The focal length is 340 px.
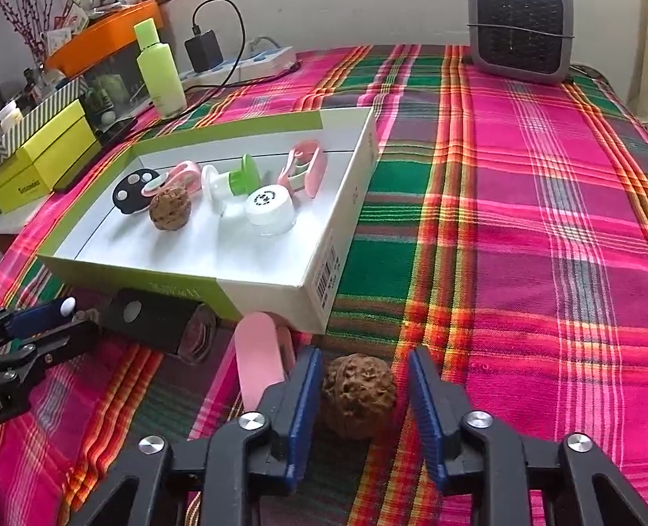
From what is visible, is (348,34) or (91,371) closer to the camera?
(91,371)

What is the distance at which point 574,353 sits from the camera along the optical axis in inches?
4.26

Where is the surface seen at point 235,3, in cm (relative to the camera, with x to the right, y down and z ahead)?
(-19.1, -51.1, 51.1)

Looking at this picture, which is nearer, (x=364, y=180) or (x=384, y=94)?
(x=364, y=180)

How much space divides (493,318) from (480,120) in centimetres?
18.5

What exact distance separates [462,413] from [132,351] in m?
0.167

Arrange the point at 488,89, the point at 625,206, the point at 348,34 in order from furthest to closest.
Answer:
the point at 348,34 → the point at 488,89 → the point at 625,206

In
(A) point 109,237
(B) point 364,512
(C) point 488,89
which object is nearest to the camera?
(B) point 364,512

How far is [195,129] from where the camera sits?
0.253 m

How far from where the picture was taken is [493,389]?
110 millimetres

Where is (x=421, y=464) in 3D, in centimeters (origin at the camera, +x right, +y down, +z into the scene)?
(3.3, 7.1, 10.0)

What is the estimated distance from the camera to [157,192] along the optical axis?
0.232 m

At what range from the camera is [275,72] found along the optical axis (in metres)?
0.425

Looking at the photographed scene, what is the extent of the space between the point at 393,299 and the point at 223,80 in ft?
1.500

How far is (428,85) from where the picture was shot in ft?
1.009

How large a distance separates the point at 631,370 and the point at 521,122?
8.48 inches

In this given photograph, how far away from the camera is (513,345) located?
119 mm

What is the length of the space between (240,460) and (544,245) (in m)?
0.162

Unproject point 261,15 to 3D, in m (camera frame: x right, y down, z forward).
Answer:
(-0.134, -0.478, 0.522)

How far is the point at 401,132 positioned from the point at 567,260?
159mm

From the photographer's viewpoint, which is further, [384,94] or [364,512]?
[384,94]

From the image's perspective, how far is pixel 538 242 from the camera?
0.147 m

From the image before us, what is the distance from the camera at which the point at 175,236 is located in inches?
8.53
